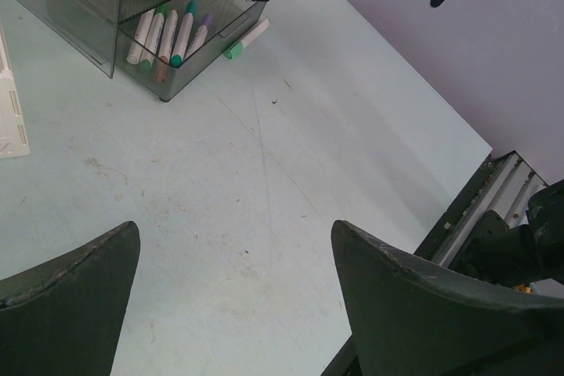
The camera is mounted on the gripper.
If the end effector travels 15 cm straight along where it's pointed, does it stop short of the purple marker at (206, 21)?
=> Yes.
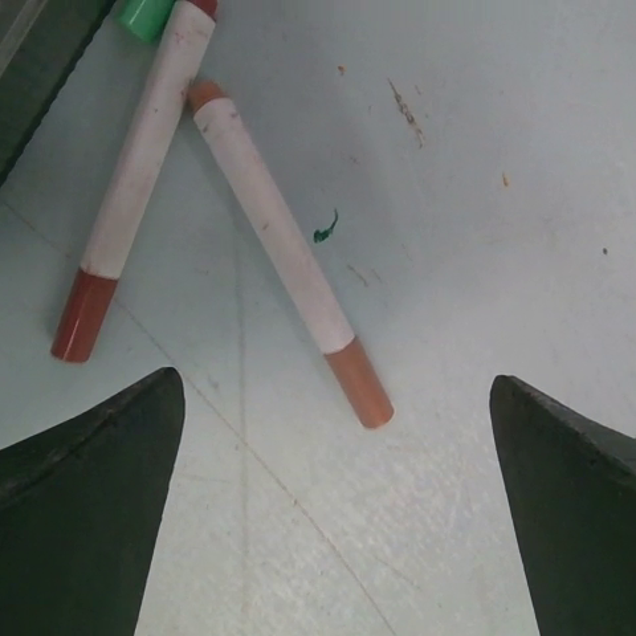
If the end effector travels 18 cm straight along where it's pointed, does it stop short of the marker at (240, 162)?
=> No.
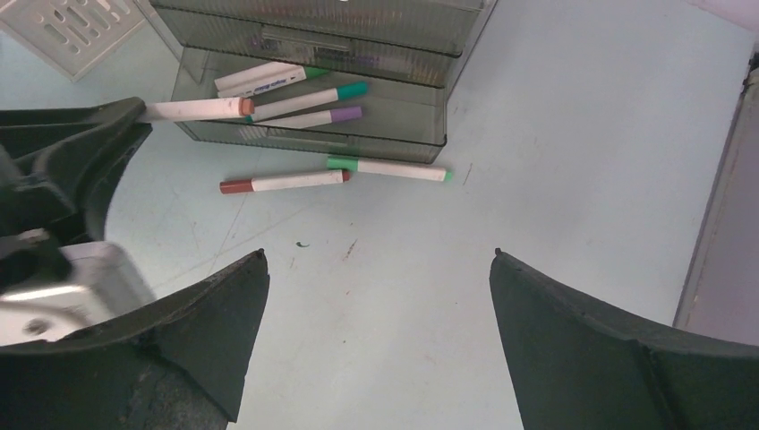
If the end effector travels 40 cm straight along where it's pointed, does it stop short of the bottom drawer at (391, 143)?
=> No.
